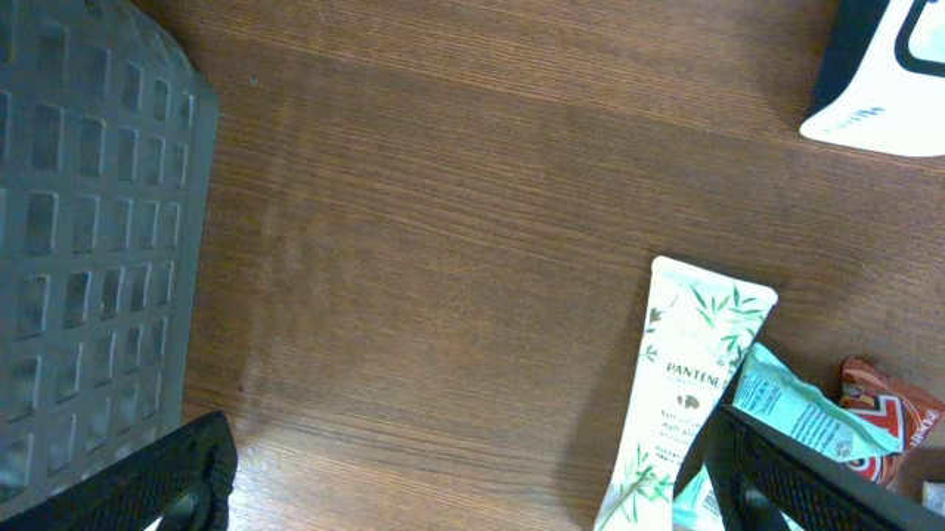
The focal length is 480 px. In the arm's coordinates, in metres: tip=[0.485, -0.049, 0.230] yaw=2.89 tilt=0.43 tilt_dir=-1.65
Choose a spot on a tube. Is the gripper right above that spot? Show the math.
Tube: pixel (706, 309)
Spot straight below the gripper: (500, 305)
Gap right in the picture ≈ 0.129 m
Gap up in the picture ≈ 0.003 m
Picture right, in the arm's axes = (cos(yaw), sin(yaw)) = (cos(2.89), sin(2.89)) = (-0.969, 0.249)
Picture up, in the arm's axes = (-sin(yaw), cos(yaw)) = (-0.249, -0.969)
Move = gap right · picture right + gap up · picture up = 0.129 · (-0.969, 0.249) + 0.003 · (-0.249, -0.969) = (-0.126, 0.029) m
Target = tip + move = (0.485, -0.049) + (-0.126, 0.029) = (0.359, -0.020) m
Distance to move = √((-0.126)² + 0.029²) = 0.129 m
Lined up (within 0.02 m)? 0.129 ≥ 0.02, so no
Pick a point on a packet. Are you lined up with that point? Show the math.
Packet: pixel (888, 400)
Spot straight below the gripper: (500, 305)
Gap right in the picture ≈ 0.240 m
Gap up in the picture ≈ -0.051 m
Picture right, in the arm's axes = (cos(yaw), sin(yaw)) = (cos(2.89), sin(2.89)) = (-0.969, 0.249)
Picture up, in the arm's axes = (-sin(yaw), cos(yaw)) = (-0.249, -0.969)
Move = gap right · picture right + gap up · picture up = 0.240 · (-0.969, 0.249) + (-0.051) · (-0.249, -0.969) = (-0.220, 0.109) m
Target = tip + move = (0.485, -0.049) + (-0.220, 0.109) = (0.265, 0.060) m
Distance to move = √((-0.220)² + 0.109²) = 0.246 m
Lined up (within 0.02 m)? 0.246 ≥ 0.02, so no
